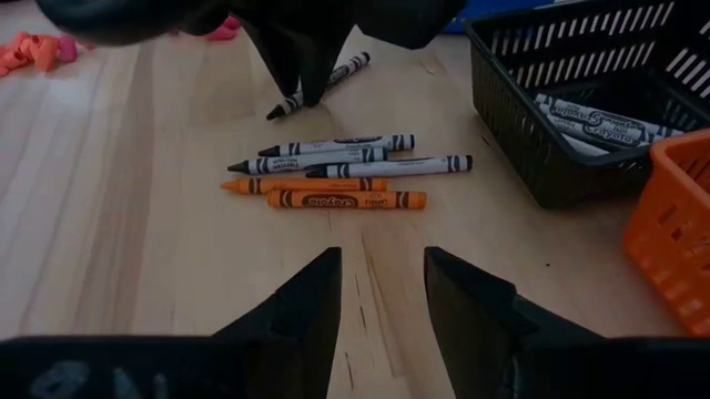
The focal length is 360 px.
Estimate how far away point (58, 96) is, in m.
0.269
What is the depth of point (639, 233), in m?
0.149
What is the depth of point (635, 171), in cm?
15.0
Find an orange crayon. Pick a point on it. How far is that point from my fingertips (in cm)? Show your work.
Where the fingertips would meet: at (390, 265), depth ~ 11.0 cm
Orange crayon: at (284, 198), depth ~ 19.0 cm
Forward = object depth - fingertip depth = 19.0 - 11.0 = 8.0 cm
Right of the fingertips ~ -4.9 cm
Down from the fingertips ~ -2.1 cm
Distance = sqrt(forward**2 + right**2 + down**2) = sqrt(8.0**2 + (-4.9)**2 + (-2.1)**2) = 9.6 cm
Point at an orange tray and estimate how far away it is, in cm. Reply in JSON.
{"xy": [667, 237], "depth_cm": 13.5}
